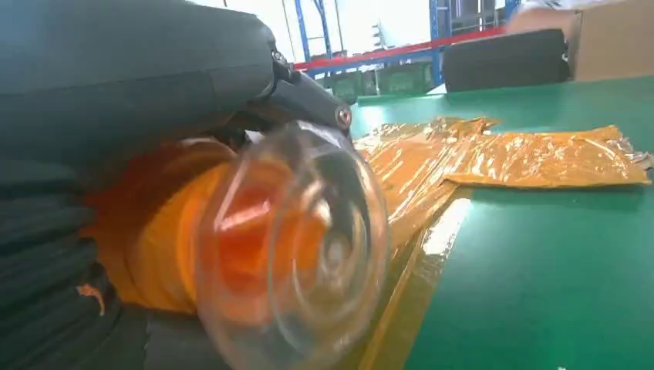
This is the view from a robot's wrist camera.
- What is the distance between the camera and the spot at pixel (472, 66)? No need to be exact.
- 68 cm
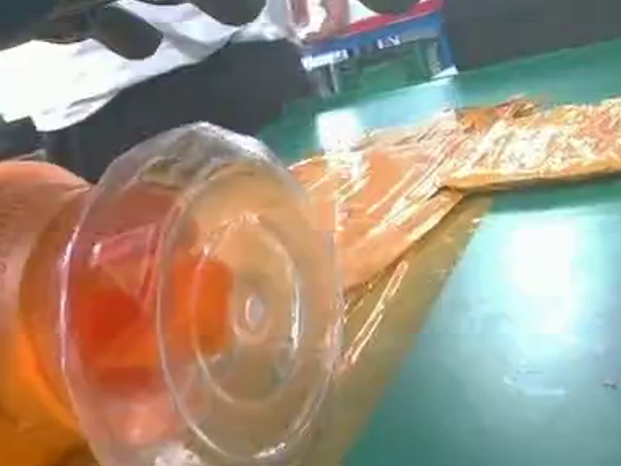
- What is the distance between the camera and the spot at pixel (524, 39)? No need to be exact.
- 76 cm
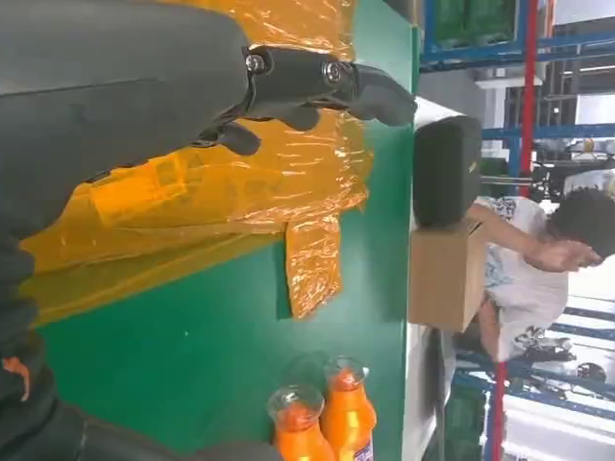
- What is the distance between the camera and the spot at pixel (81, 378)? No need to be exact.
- 29 cm
